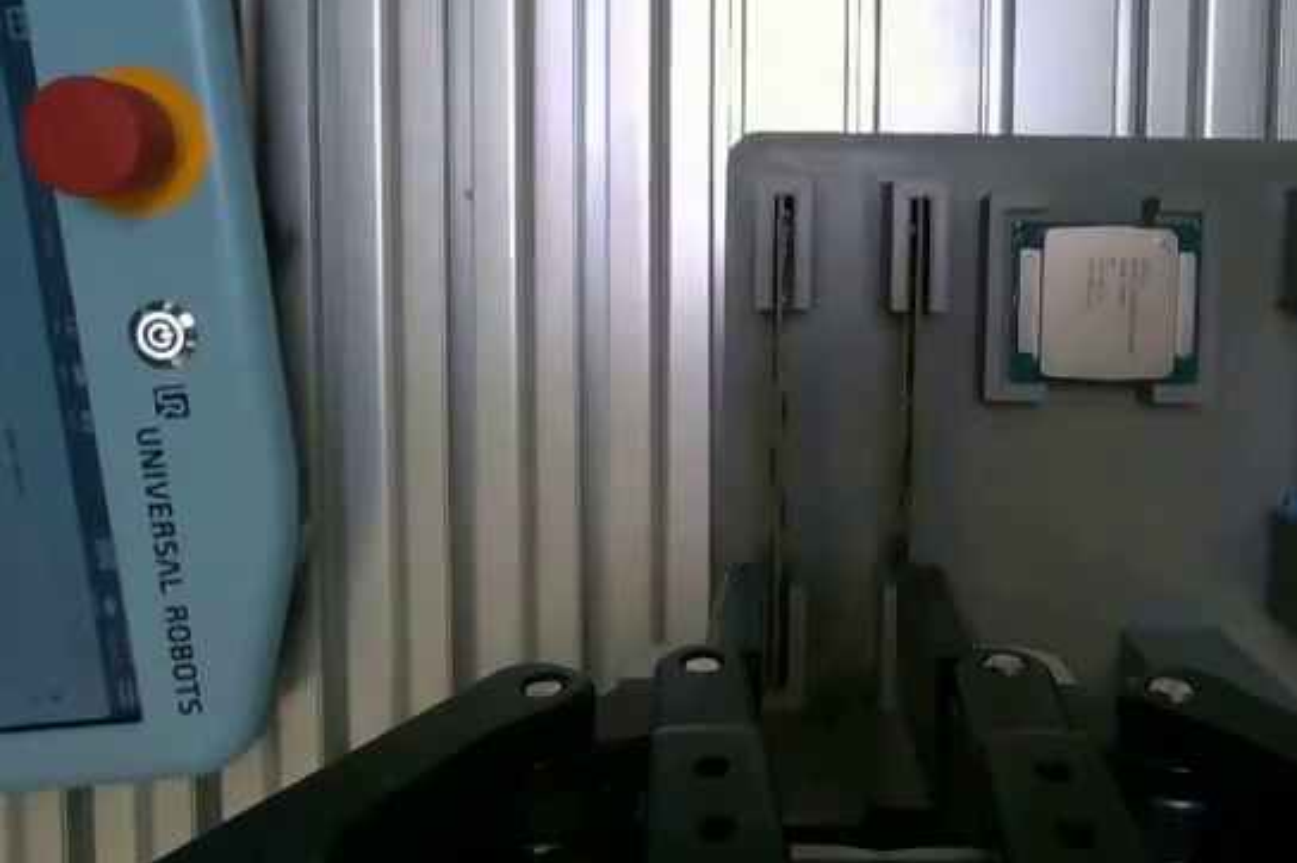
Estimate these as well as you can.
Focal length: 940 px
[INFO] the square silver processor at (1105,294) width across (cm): 4.9
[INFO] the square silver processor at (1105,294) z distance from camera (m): 0.258
